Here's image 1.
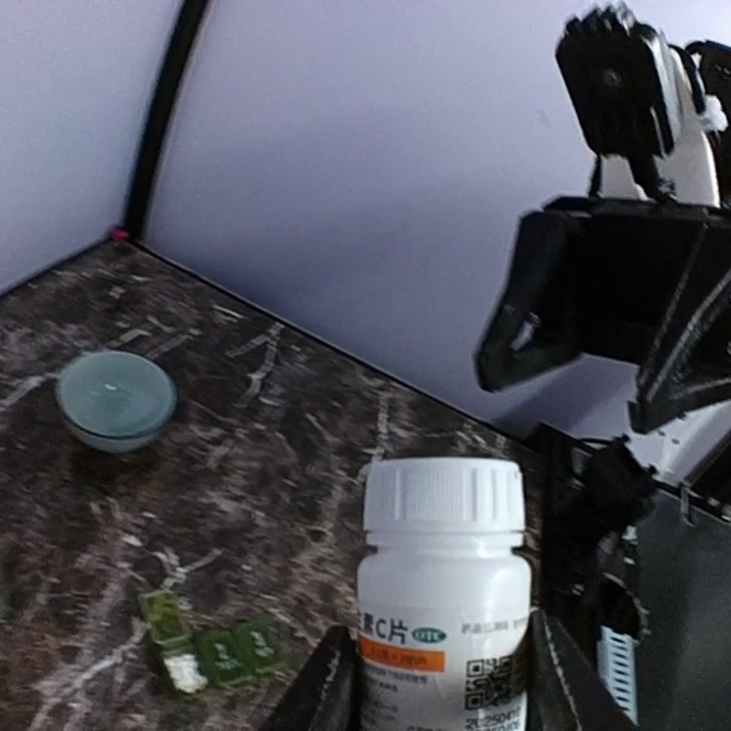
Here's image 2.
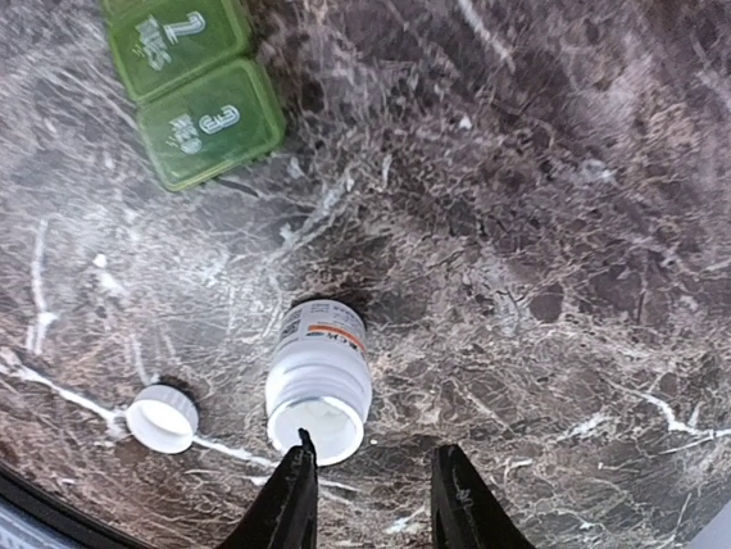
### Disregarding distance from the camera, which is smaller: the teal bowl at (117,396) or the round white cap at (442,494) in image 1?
The round white cap.

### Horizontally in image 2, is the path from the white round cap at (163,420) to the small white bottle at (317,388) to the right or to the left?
Right.

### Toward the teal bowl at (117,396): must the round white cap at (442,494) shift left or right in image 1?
Left.

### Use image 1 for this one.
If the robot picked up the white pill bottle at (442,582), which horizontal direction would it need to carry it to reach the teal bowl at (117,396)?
Left.

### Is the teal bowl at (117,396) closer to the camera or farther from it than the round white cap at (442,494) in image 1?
Farther.

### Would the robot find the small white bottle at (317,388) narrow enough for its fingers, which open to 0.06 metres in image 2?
Yes.

